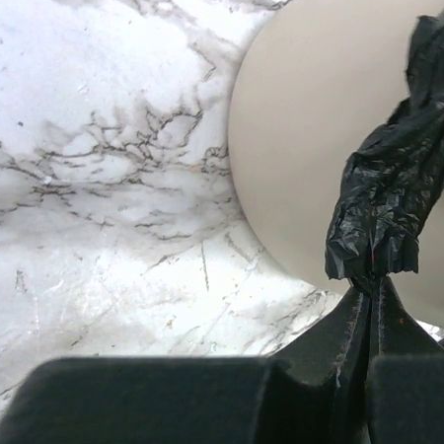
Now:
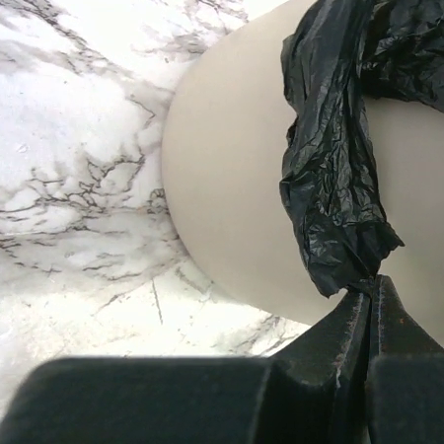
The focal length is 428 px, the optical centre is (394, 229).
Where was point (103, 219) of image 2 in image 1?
[157, 174]
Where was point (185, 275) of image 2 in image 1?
[234, 241]
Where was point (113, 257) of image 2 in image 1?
[166, 215]
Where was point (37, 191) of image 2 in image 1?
[96, 138]
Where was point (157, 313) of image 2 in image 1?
[204, 278]
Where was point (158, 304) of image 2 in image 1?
[205, 269]
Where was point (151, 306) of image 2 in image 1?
[199, 270]
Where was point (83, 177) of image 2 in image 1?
[141, 126]
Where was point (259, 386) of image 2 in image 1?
on the gripper
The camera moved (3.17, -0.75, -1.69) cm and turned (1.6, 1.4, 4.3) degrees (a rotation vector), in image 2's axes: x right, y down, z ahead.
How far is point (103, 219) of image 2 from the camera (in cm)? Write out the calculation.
Same point in image 1: (157, 174)
Lens distortion: too large to triangulate
Depth ≈ 23.3 cm
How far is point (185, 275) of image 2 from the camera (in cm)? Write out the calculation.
Same point in image 1: (234, 241)
Lens distortion: small
Without the rotation = (234, 241) rotated by (-1.6, -1.4, -4.3) degrees = (224, 266)
Parallax in x = 224 - 185 = 39 px
Pixels from centre = 224 - 394 = -170 px
Depth = (focal length × move right - pixels from centre × move ahead) / parallax = (428 × 3.17 - (-170) × (-1.69)) / 39 = (1356.76 - 287.3) / 39 = 1069.46 / 39 = 27.4 cm
